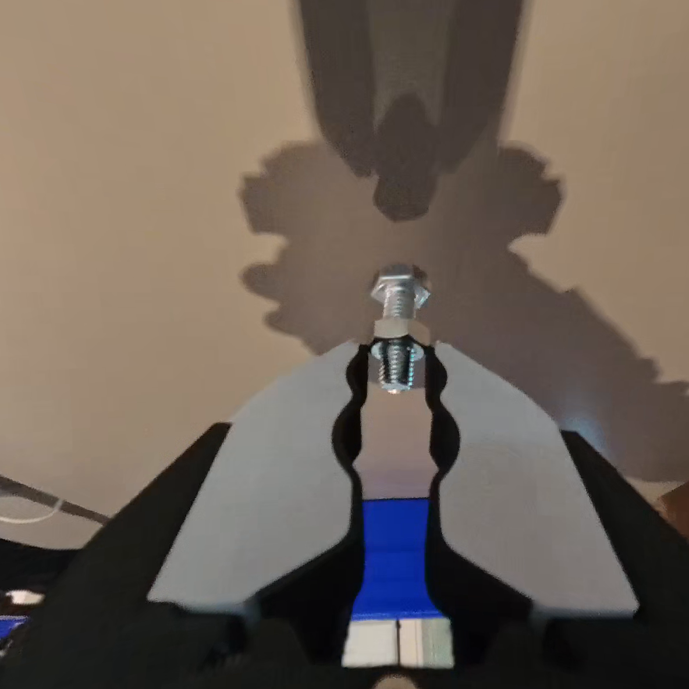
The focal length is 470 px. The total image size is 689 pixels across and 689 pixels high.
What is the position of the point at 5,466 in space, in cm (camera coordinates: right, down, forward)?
(-24.2, 9.3, 37.1)

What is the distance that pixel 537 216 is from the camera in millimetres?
147

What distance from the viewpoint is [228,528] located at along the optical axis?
2.88 inches

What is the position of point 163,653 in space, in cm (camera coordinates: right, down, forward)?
(-2.1, 3.8, 5.7)

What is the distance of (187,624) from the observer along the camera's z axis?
0.06 meters

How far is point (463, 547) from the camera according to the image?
6.6cm

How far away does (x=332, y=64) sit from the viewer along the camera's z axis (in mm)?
116

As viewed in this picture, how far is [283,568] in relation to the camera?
6.6cm

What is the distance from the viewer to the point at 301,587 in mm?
64

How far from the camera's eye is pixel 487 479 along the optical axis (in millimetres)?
79

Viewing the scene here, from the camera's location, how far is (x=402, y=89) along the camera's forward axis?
0.12m

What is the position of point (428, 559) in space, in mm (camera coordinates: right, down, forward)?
(14, 35, 72)
